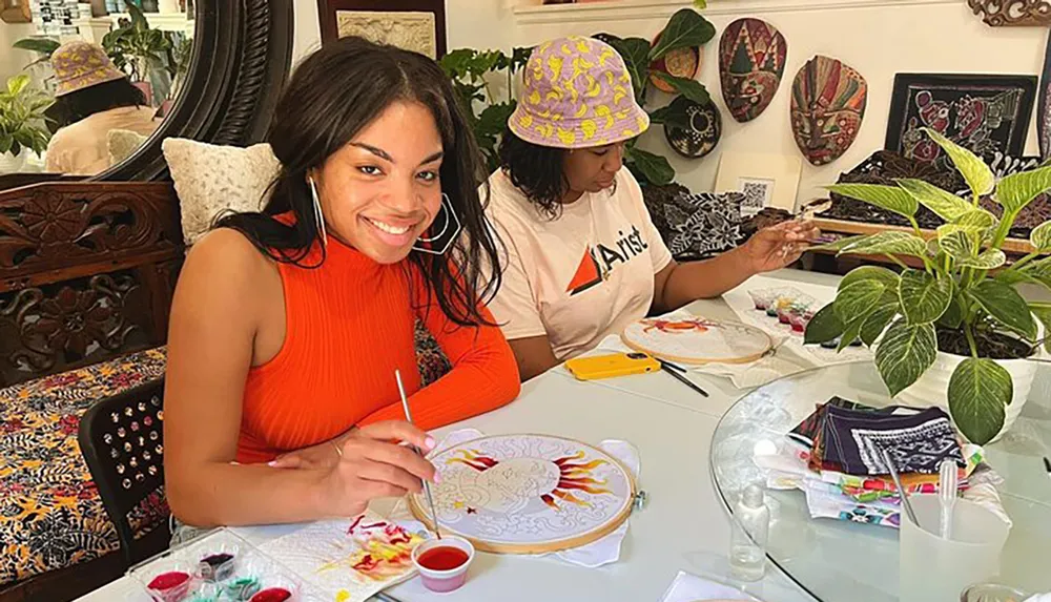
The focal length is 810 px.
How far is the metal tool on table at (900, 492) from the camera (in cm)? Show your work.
Edge pixels: (884, 449), (915, 525)
Actual size ~ 8.2 cm
Size in pixels = sqrt((915 - 884)**2 + (525 - 449)**2) = 82 px
Depth = focal length * actual size / size in pixels = 810 * 8.2 / 82 = 81.0 cm
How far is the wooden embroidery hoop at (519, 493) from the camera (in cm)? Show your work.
Edge pixels: (431, 489), (636, 489)
Actual size ~ 23.0 cm
Size in pixels = 636 - 431 = 205 px
Depth = focal length * actual size / size in pixels = 810 * 23.0 / 205 = 90.9 cm
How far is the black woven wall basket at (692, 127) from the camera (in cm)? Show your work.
Edge pixels: (691, 100), (691, 159)
Actual size ~ 22.8 cm
Size in pixels = 159 - 100 = 59 px
Depth = focal length * actual size / size in pixels = 810 * 22.8 / 59 = 313.0 cm
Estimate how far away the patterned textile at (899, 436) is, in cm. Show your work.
Edge pixels: (817, 439), (960, 444)
Actual size ~ 17.8 cm
Size in pixels = sqrt((960 - 817)**2 + (444 - 439)**2) = 143 px
Depth = focal length * actual size / size in pixels = 810 * 17.8 / 143 = 100.8 cm
